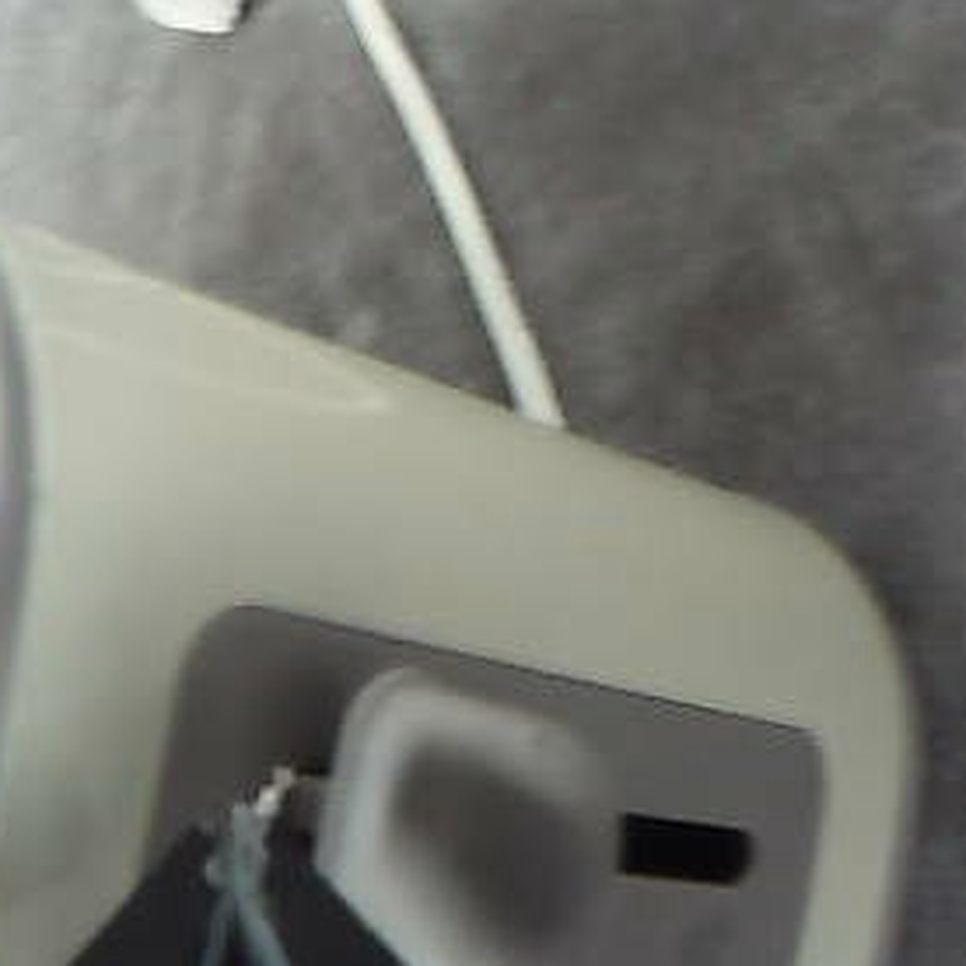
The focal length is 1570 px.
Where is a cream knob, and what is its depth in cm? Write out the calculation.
Location: (488, 852)
Opposite edges: (320, 810), (602, 904)
Span in pixels = √((602 - 320)² + (904 - 810)²) = 297 px
Real span ≈ 2.7 cm
Distance = focal length · real span / span in pixels = 1570 · 2.7 / 297 = 14.3 cm
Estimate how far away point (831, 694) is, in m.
0.212
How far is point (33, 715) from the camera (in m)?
0.136
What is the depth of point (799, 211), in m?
0.283
